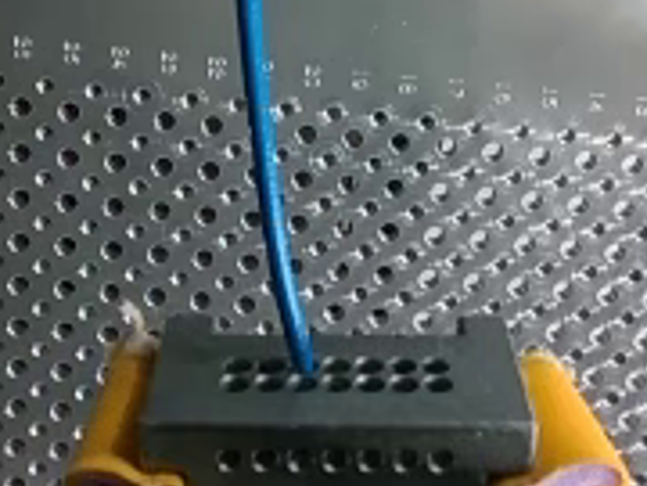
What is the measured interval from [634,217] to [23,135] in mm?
264

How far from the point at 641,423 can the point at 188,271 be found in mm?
219

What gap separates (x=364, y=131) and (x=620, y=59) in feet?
0.36

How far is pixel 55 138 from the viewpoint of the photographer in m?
0.46

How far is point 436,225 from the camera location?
0.47 meters

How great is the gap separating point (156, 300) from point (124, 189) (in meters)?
0.05

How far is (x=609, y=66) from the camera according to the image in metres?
0.45

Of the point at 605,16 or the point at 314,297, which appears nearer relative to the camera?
the point at 605,16

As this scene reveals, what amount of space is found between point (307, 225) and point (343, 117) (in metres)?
0.05

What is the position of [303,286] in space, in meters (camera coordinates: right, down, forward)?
(-0.009, 0.019, 0.478)

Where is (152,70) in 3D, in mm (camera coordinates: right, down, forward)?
(-71, -72, 447)

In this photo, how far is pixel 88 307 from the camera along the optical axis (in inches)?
19.01

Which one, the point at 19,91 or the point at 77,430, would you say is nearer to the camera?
the point at 19,91

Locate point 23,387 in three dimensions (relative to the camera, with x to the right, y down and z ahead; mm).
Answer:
(-136, 65, 493)

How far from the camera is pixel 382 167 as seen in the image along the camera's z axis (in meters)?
0.46

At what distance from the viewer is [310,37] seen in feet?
1.45

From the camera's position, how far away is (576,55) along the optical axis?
0.45 meters

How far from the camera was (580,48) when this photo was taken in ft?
1.46

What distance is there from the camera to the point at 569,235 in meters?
0.47

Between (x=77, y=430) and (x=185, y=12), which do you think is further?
(x=77, y=430)

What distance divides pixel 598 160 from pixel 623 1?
6.6 cm
